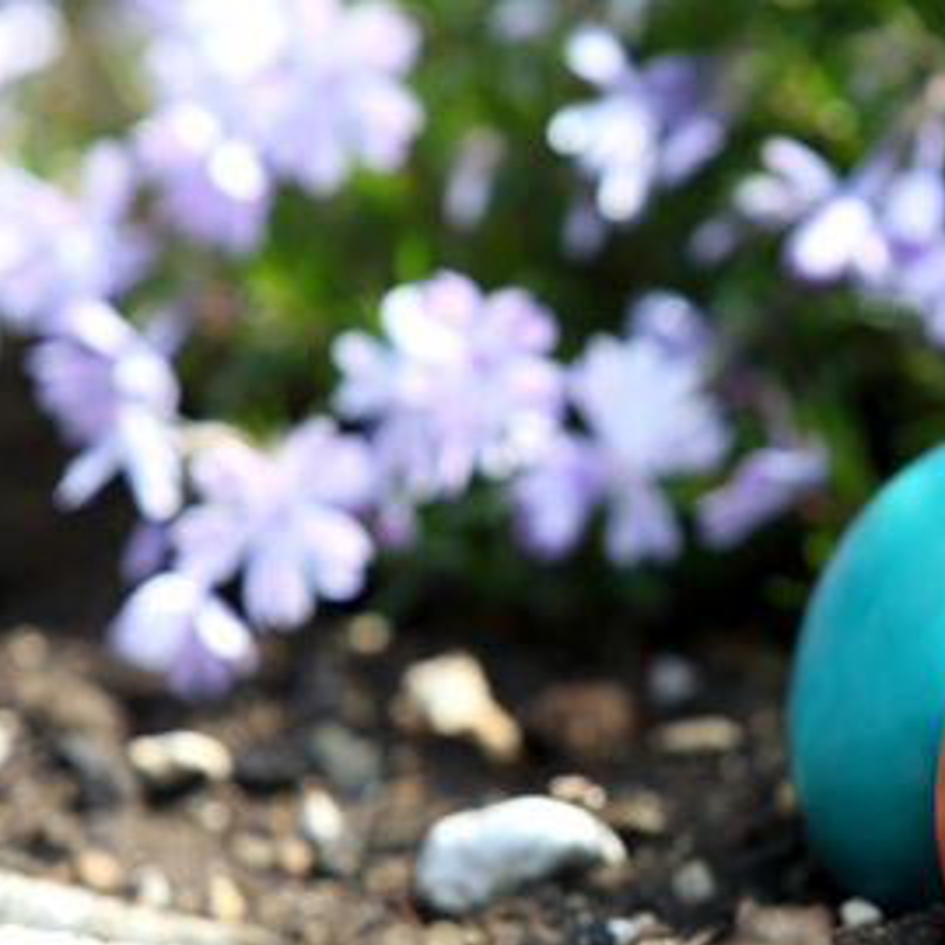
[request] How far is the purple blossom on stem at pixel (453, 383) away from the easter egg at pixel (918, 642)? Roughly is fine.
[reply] 9 centimeters
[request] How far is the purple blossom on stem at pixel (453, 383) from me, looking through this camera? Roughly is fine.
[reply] 36 centimeters
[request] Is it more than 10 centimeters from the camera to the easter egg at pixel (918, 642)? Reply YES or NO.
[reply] YES
